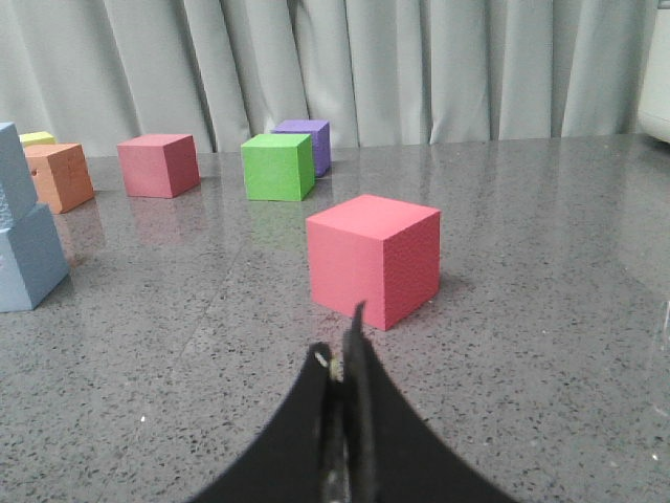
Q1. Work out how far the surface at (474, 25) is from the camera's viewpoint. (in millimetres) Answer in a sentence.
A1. The estimated depth of the surface at (474, 25) from the camera is 668 millimetres.

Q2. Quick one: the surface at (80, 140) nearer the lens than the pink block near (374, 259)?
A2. no

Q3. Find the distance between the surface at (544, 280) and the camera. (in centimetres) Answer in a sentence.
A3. Relative to the camera, the surface at (544, 280) sits at a depth of 34.7 centimetres.

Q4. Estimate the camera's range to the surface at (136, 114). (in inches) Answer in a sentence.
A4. The camera is separated from the surface at (136, 114) by 30.0 inches.

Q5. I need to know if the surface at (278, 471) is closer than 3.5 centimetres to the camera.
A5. no

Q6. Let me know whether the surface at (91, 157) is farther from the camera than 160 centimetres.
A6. no

